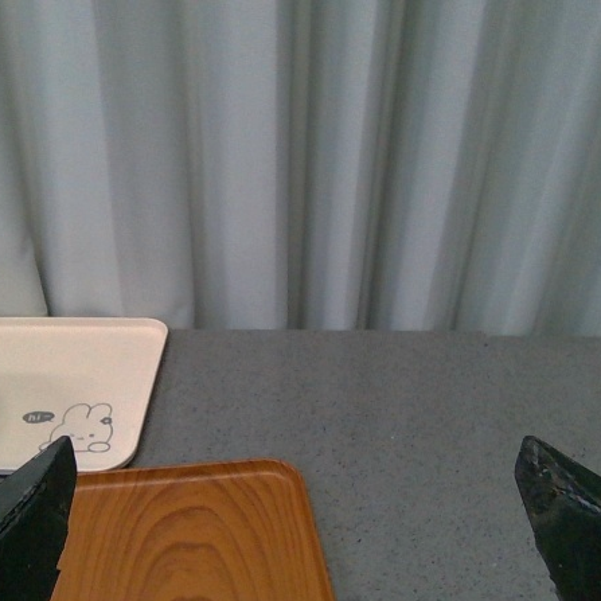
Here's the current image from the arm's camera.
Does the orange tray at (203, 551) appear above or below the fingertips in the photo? below
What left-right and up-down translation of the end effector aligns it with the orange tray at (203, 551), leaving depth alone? left by 37 millimeters, down by 280 millimeters
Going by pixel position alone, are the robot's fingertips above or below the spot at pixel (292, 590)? above
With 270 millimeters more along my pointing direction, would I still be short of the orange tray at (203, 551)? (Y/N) N
